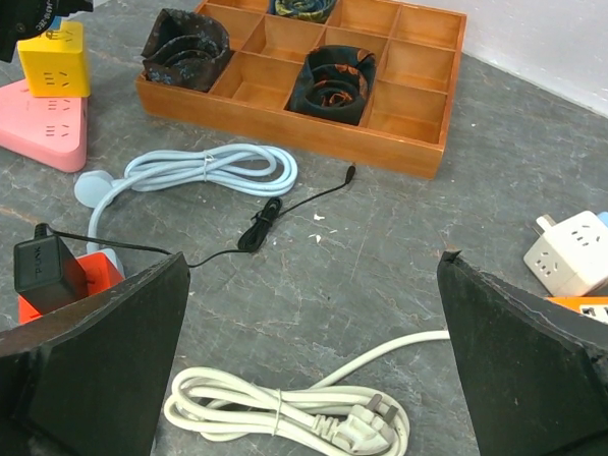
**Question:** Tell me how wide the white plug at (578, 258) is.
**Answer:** About 2.9 inches

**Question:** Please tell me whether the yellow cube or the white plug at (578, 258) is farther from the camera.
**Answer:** The yellow cube

